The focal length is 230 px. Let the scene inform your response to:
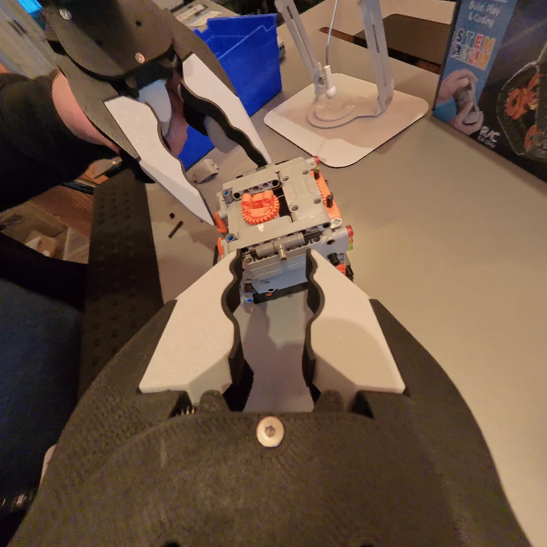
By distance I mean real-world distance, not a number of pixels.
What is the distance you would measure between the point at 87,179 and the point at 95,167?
0.19m

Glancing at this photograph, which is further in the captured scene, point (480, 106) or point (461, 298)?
point (480, 106)

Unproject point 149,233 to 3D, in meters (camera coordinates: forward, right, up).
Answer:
(0.347, -0.188, 0.060)

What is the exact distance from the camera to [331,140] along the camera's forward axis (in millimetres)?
337

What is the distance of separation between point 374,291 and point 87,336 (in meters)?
0.32

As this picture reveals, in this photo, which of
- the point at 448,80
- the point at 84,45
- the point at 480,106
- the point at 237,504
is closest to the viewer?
the point at 237,504

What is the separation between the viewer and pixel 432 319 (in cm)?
19.5

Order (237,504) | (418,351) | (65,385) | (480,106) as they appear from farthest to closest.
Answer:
1. (480,106)
2. (65,385)
3. (418,351)
4. (237,504)

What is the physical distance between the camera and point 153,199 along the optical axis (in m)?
0.40

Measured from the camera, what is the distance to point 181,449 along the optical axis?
0.05 metres

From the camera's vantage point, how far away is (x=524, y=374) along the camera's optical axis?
0.16m

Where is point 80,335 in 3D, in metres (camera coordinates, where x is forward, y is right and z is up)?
(0.275, -0.231, -0.074)

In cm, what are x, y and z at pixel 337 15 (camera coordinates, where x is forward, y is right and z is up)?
(54.3, 15.2, 61.0)

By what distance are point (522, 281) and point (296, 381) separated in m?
0.20

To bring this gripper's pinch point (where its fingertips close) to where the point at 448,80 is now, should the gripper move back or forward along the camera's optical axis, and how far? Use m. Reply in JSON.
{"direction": "forward", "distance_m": 0.114}

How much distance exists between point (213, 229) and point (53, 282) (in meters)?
0.20

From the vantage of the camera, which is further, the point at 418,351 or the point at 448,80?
the point at 448,80

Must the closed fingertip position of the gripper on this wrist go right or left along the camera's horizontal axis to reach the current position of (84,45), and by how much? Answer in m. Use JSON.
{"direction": "left", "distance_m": 0.120}

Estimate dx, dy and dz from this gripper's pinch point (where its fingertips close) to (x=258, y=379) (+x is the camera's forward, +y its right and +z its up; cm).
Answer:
(6.0, -1.4, -11.3)

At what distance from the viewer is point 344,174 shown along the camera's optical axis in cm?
30.3

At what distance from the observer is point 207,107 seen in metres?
0.18

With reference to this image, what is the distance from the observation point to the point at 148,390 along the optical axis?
0.06m

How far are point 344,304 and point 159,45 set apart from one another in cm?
21.4

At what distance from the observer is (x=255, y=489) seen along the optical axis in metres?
0.04

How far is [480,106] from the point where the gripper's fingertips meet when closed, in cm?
29.1

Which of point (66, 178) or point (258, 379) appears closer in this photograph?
point (258, 379)

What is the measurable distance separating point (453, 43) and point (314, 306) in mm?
340
